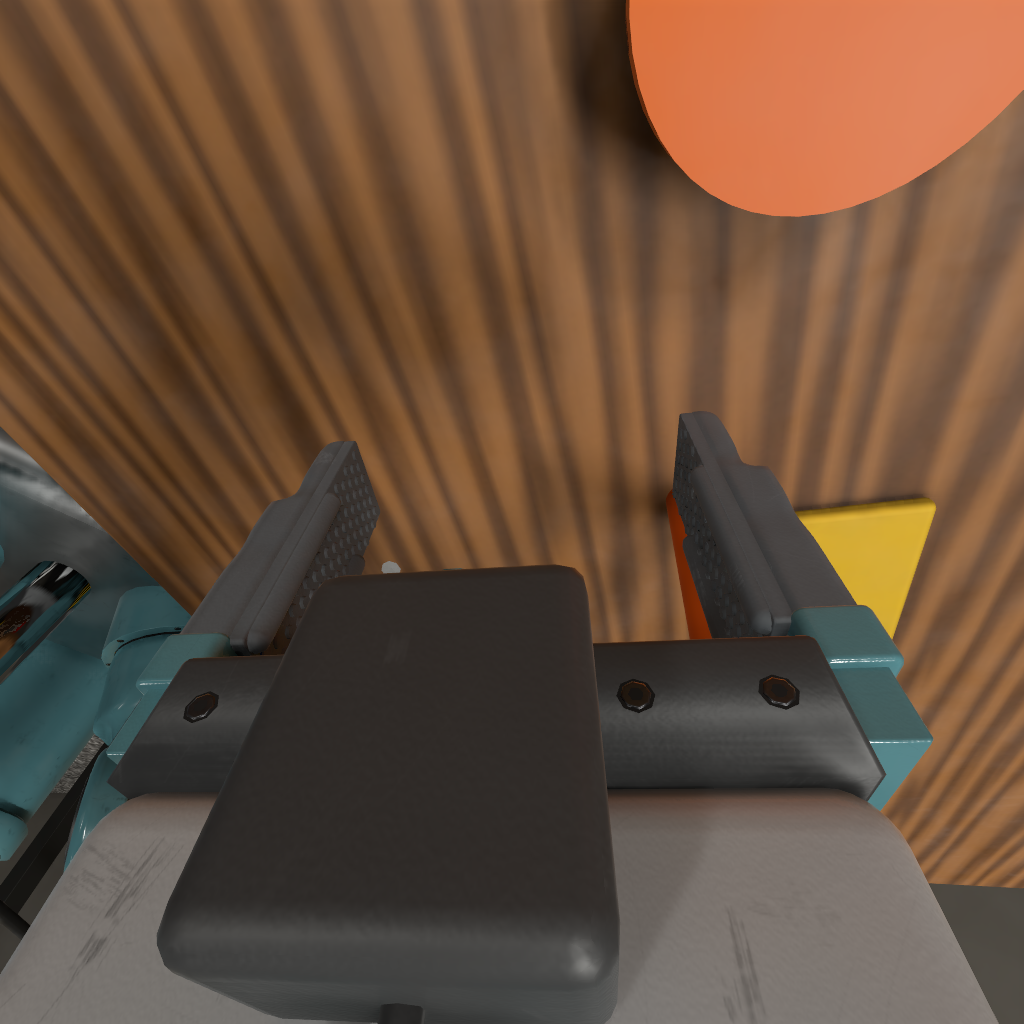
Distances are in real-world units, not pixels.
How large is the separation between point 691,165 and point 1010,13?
0.244 ft

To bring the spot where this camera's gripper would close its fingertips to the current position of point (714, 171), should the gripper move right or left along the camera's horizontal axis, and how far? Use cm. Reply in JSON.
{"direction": "right", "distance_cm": 5.7}

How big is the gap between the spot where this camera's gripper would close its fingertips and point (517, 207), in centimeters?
11.7

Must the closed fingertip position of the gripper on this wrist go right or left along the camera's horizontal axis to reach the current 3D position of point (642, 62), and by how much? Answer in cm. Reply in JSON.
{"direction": "right", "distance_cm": 3.3}

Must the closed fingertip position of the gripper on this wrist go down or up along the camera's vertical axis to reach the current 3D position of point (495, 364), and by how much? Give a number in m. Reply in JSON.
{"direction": "up", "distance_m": 0.058}

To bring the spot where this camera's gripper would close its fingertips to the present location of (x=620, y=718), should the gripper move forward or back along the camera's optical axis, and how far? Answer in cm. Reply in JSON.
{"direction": "back", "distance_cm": 9.3}

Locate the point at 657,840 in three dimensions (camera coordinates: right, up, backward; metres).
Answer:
(0.015, -0.034, -0.053)

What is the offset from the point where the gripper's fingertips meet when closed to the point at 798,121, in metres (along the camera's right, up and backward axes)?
(0.076, 0.092, 0.019)

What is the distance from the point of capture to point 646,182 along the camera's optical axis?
19.4 centimetres

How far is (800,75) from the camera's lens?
0.133 meters

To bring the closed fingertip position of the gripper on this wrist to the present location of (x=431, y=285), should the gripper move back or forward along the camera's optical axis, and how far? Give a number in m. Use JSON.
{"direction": "forward", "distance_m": 0.070}

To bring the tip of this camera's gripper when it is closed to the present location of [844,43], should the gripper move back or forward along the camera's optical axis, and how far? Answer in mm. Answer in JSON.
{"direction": "back", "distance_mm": 29}

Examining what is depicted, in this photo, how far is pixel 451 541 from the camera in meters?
0.331

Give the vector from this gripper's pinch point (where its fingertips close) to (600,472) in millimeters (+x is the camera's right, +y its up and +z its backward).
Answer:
(47, 8, -125)

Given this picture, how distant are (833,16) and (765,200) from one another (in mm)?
39

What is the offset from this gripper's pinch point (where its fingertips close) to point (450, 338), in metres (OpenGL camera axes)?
(-0.031, 0.068, -0.085)

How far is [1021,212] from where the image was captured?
0.186 meters

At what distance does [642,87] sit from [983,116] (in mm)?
89

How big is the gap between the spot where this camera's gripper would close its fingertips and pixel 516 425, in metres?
0.116

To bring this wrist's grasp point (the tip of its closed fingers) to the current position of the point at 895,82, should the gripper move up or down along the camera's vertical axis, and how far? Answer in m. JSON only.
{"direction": "up", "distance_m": 0.097}
